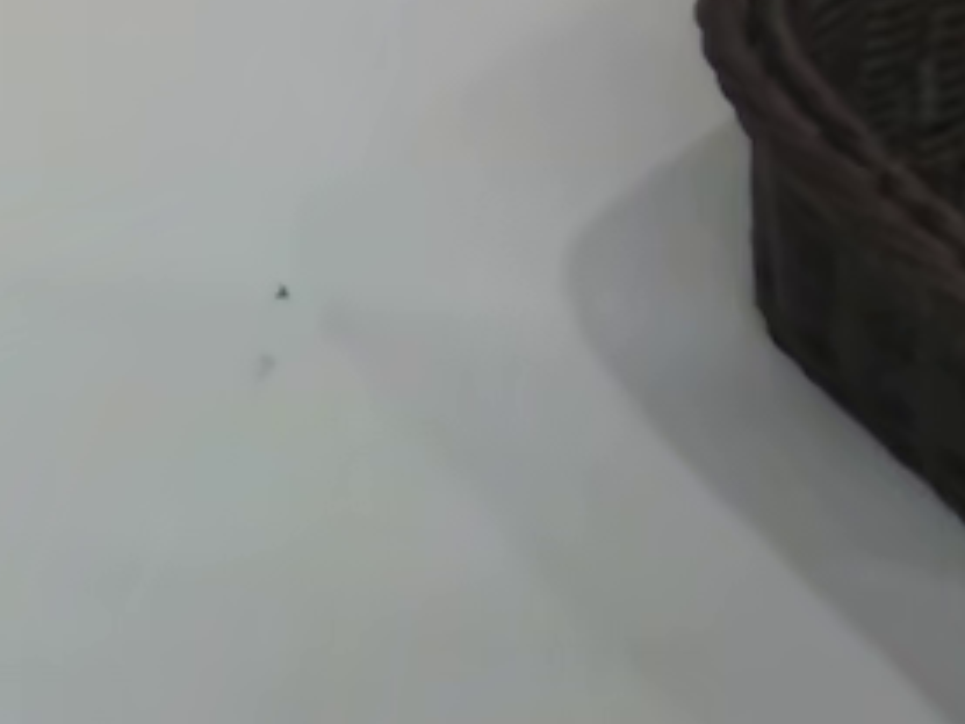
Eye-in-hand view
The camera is 42 cm above the table.
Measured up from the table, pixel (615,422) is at 0 cm.
